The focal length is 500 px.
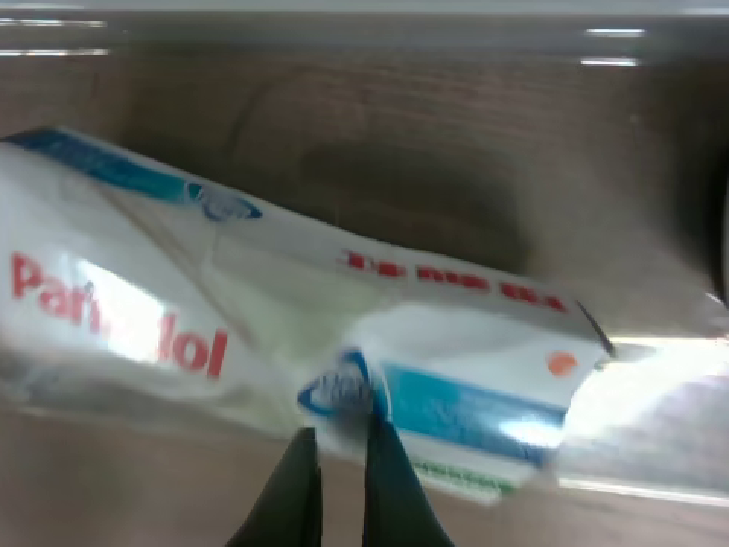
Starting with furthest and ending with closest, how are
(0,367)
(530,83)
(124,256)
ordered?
(0,367), (530,83), (124,256)

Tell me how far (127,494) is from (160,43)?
0.152m

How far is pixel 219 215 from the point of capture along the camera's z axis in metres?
0.093

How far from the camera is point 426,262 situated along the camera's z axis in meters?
0.102

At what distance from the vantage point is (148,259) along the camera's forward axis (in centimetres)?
8.7

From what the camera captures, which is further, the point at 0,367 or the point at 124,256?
the point at 0,367

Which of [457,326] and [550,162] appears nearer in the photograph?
[457,326]

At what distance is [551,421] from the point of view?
0.312 feet

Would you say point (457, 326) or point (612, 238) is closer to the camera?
point (457, 326)

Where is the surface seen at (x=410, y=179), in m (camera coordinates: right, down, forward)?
(0.010, -0.022, 0.117)

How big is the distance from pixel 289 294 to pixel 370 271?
0.052 feet

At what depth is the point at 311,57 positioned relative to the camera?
0.107 metres

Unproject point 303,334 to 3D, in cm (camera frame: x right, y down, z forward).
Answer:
(-1.1, 1.1, 8.9)

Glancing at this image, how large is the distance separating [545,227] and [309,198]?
0.185 feet

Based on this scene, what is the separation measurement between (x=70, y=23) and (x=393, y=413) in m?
0.112

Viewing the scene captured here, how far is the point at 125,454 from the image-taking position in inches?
6.45

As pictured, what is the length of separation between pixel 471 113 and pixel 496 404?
2.42 inches

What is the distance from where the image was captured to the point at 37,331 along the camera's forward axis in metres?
0.094

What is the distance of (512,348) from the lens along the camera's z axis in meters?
0.092

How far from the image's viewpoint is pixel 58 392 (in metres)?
0.155

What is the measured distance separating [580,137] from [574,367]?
50mm

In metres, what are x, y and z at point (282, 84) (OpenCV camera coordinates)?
(-0.019, -0.043, 0.110)

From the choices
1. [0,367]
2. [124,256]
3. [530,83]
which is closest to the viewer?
[124,256]
